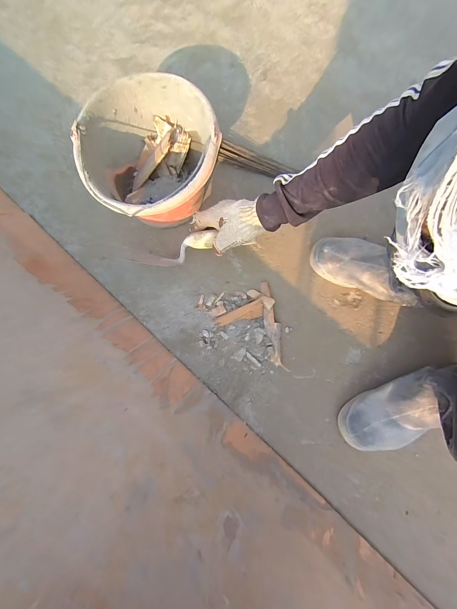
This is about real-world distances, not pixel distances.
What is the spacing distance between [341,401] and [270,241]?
34.7 cm

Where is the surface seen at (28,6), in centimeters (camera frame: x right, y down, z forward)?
(-48.4, -71.9, 64.1)

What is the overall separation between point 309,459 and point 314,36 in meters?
0.975

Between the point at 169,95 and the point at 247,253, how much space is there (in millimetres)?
315

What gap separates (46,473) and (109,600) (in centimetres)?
13.4

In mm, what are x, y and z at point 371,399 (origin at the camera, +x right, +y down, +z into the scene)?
(251, 167, 465)

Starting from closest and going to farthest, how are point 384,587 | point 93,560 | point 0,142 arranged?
1. point 93,560
2. point 384,587
3. point 0,142

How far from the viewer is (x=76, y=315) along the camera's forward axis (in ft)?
1.485

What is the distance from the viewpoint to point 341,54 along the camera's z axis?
0.645 metres

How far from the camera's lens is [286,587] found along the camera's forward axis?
0.335 m

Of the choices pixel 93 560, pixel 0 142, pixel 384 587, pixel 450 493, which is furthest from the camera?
pixel 0 142

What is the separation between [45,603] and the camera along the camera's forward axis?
0.227 m

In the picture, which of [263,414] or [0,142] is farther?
[0,142]

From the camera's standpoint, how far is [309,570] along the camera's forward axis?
364mm

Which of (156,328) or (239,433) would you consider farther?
(156,328)

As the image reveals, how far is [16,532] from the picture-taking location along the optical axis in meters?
0.245

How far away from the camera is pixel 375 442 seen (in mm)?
457

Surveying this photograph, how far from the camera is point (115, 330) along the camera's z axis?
1.561 ft

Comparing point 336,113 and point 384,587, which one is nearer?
point 384,587

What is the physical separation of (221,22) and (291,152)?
384 millimetres

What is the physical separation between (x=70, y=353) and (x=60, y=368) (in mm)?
31

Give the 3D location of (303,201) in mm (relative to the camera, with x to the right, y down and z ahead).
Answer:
(111, -152, 392)

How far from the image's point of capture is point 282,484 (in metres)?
0.437
